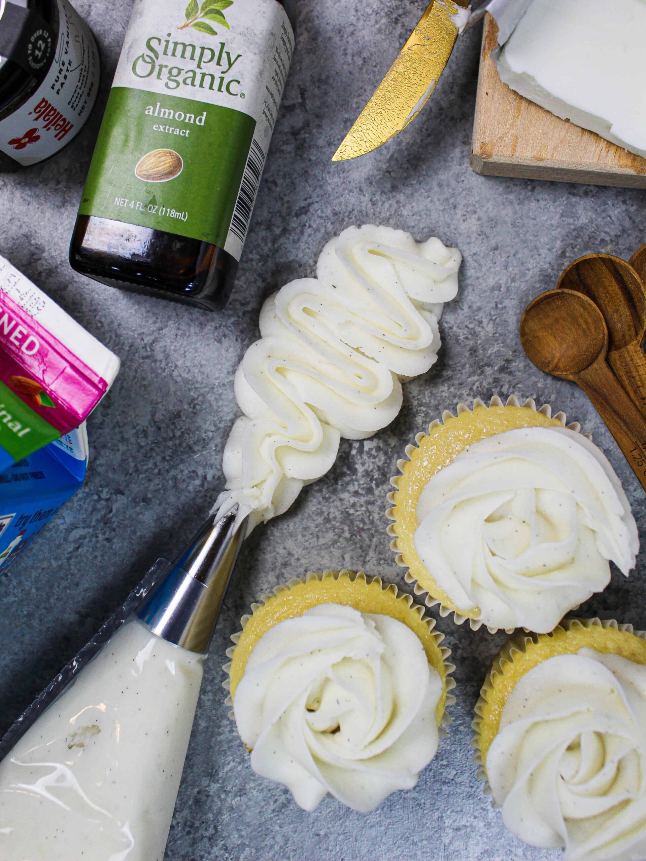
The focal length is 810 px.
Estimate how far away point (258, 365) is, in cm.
24.4
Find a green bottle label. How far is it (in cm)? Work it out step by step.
Pixel: (168, 164)
Endpoints: (92, 159), (244, 170)
Size in pixels = √((244 - 92)² + (170 - 159)²) = 152 px
Actual size ≈ 4.2 cm
Depth = focal length · actual size / size in pixels = 810 · 4.2 / 152 = 22.4 cm
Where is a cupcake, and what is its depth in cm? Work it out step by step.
Pixel: (509, 517)
Endpoints: (392, 479), (635, 558)
Size in pixels = √((635 - 392)² + (558 - 479)²) = 256 px
Actual size ≈ 7.0 cm
Depth = focal length · actual size / size in pixels = 810 · 7.0 / 256 = 22.1 cm
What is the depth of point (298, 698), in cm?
22.1
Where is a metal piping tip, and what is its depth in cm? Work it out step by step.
Pixel: (196, 586)
Endpoints: (168, 640), (237, 506)
Size in pixels = √((237 - 168)² + (640 - 506)²) = 151 px
Actual size ≈ 4.5 cm
Depth = focal length · actual size / size in pixels = 810 · 4.5 / 151 = 24.1 cm
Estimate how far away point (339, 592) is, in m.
0.239
